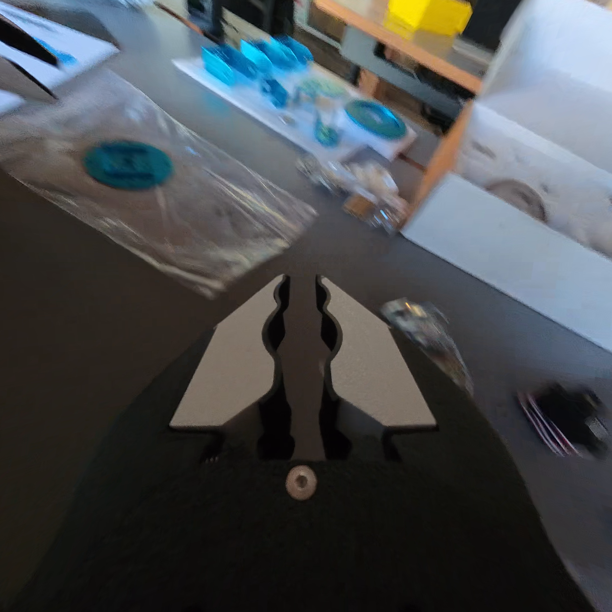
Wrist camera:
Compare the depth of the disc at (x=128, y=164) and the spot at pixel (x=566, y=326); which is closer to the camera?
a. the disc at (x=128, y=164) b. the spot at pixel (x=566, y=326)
a
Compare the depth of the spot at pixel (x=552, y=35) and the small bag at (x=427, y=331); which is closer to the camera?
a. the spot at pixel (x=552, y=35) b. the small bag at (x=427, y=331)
b
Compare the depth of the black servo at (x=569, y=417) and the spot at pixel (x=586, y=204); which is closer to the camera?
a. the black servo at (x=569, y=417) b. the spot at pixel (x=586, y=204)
a
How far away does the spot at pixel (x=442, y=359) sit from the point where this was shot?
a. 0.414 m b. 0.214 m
b
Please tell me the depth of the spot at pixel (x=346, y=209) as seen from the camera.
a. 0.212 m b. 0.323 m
b
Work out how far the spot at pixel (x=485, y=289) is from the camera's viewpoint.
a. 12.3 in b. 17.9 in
a
